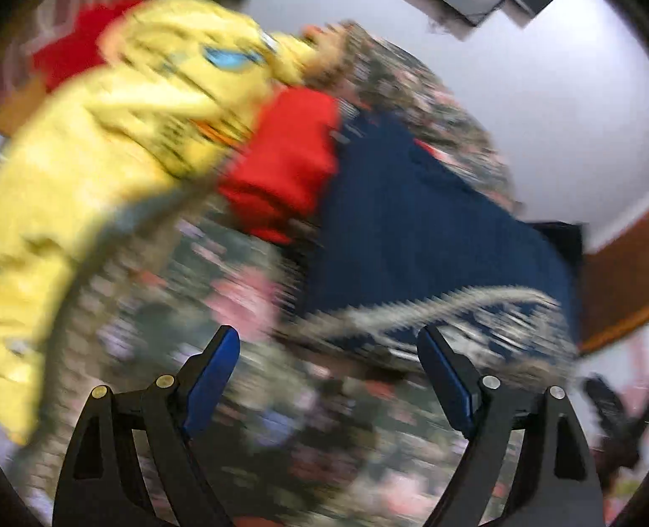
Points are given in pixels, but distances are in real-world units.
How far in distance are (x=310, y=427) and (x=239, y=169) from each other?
177mm

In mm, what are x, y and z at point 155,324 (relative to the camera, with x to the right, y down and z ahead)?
(-99, 36, 125)

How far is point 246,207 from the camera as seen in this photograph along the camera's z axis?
0.619ft

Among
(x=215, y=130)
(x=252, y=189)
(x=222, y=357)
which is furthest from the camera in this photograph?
(x=215, y=130)

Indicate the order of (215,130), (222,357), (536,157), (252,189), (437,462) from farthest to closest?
(536,157) > (215,130) > (252,189) > (437,462) > (222,357)

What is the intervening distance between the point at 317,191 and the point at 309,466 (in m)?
0.189

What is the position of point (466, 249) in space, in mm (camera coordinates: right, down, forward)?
(101, -10, 164)

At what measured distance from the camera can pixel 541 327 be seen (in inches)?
5.80

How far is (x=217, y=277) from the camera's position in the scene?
167 millimetres

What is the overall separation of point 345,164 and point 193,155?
4.88 inches

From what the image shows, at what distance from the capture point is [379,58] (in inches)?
12.70

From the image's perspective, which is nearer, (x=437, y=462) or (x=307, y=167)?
(x=437, y=462)

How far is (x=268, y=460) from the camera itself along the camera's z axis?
120 mm

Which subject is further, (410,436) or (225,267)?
(225,267)

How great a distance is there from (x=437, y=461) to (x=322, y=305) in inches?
4.98

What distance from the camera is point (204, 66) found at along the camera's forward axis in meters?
0.170

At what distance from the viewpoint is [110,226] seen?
122 mm

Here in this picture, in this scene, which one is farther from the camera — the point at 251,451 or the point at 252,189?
the point at 252,189

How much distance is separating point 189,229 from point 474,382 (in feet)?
0.670

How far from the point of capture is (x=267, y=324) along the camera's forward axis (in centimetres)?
15.3

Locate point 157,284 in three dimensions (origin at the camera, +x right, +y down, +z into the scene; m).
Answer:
(-0.112, 0.014, 0.147)

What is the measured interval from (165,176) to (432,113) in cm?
48.7

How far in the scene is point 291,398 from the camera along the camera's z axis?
0.454 ft
